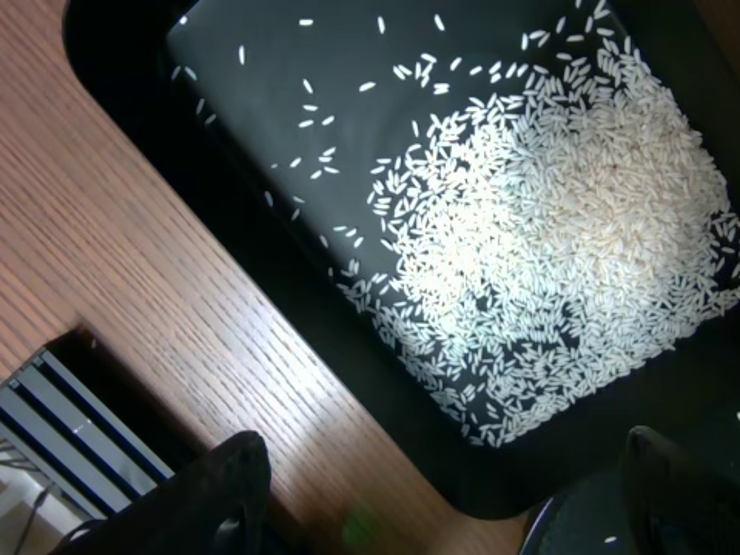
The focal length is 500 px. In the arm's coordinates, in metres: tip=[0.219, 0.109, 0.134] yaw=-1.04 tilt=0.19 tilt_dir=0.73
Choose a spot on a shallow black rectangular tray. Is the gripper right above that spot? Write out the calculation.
Shallow black rectangular tray: at (494, 480)
Where the gripper would land: (452, 268)
Gap right in the image ≈ 0.022 m
Gap up in the image ≈ -0.102 m
Image right, in the arm's axes = (cos(yaw), sin(yaw)) = (cos(-1.04), sin(-1.04)) = (0.506, -0.862)
Image up, in the arm's axes = (-sin(yaw), cos(yaw)) = (0.862, 0.506)
Move = gap right × image right + gap up × image up = 0.022 × (0.506, -0.862) + (-0.102) × (0.862, 0.506) = (-0.077, -0.071) m
New position = tip + move = (0.219, 0.109) + (-0.077, -0.071) = (0.142, 0.038) m
Length of the move = √((-0.077)² + (-0.071)²) = 0.105 m
Lined up (within 0.02 m)? 0.105 ≥ 0.02, so no
